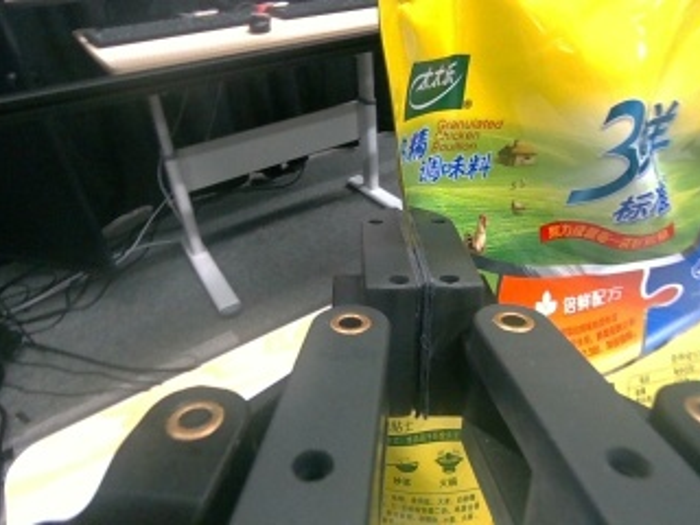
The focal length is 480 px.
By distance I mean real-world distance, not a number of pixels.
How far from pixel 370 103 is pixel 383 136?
0.770m

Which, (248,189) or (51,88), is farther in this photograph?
(248,189)

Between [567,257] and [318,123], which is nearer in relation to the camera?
[567,257]

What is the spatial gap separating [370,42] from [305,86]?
871 mm

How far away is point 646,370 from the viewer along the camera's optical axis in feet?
0.545

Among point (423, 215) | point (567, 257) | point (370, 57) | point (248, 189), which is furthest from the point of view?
point (248, 189)

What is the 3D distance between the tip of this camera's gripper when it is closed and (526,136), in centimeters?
4.5

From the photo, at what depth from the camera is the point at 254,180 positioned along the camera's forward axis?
219.0 cm

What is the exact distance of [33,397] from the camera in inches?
49.37

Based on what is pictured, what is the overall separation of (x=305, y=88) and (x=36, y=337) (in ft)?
4.260

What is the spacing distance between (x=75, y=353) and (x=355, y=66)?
137.5cm

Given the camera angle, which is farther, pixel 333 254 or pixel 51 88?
pixel 333 254

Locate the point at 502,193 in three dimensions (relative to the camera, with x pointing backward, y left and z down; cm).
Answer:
(-12.5, -4.1, -1.8)

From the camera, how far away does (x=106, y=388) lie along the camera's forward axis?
1270 mm

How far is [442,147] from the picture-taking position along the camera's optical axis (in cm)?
11.5

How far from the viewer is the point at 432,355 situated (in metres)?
0.086

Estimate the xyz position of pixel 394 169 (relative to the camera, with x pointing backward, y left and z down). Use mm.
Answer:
(-2274, -218, -446)

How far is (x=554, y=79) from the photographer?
11.7 centimetres

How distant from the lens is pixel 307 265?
1671 millimetres

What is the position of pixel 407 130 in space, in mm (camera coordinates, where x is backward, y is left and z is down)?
(-112, -14, -31)

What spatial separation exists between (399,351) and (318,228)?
179.6 centimetres

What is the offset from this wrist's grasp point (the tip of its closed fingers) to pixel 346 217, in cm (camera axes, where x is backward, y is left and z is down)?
(-182.9, 2.0, -17.7)

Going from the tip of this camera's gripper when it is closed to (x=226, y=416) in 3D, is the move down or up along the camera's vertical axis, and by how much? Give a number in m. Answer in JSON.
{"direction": "down", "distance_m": 0.023}

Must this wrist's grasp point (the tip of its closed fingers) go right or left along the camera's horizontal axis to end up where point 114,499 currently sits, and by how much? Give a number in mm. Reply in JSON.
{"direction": "left", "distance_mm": 33}

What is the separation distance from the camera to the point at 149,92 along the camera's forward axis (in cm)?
88.0

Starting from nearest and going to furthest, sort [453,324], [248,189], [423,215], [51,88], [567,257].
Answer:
1. [453,324]
2. [423,215]
3. [567,257]
4. [51,88]
5. [248,189]
